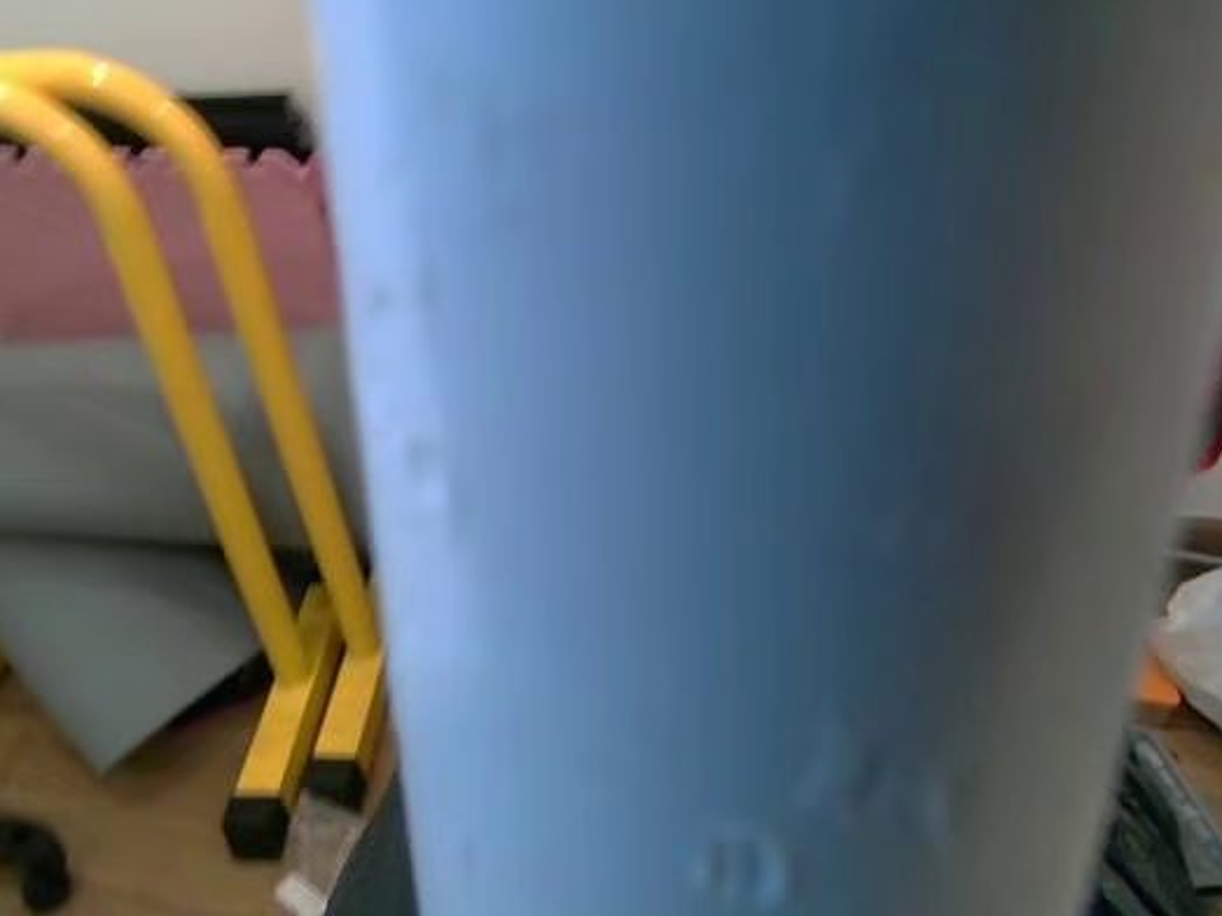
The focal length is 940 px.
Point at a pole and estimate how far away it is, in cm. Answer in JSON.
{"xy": [795, 146], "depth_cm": 4.2}
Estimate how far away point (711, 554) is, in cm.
4.9
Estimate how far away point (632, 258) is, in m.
0.046
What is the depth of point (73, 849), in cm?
86.1
